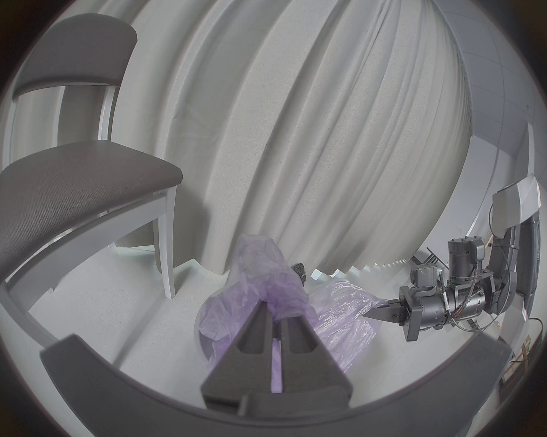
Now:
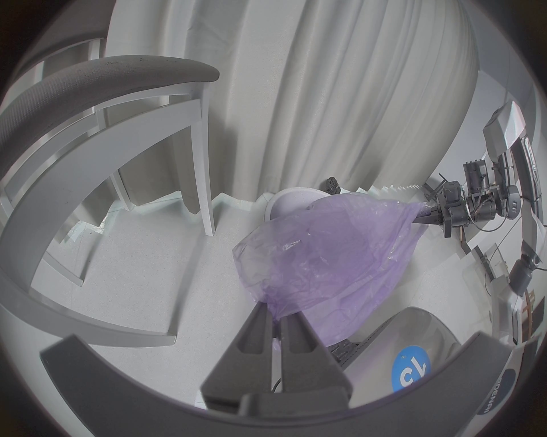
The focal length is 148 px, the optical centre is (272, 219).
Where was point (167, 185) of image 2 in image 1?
[146, 238]
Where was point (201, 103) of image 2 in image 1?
[166, 200]
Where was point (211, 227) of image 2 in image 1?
[170, 291]
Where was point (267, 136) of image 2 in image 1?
[236, 223]
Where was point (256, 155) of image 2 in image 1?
[225, 236]
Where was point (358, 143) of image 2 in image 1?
[332, 233]
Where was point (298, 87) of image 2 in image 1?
[275, 178]
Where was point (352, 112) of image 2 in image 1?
[328, 204]
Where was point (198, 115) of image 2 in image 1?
[161, 210]
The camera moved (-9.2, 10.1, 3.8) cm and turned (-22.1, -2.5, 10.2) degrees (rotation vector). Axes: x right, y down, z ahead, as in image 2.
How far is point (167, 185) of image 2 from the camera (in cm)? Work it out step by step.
Match in image 1: (146, 238)
Lens distortion: too large to triangulate
Estimated depth: about 48.3 cm
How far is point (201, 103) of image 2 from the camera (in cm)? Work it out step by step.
Match in image 1: (166, 200)
Lens distortion: too large to triangulate
Estimated depth: about 19.4 cm
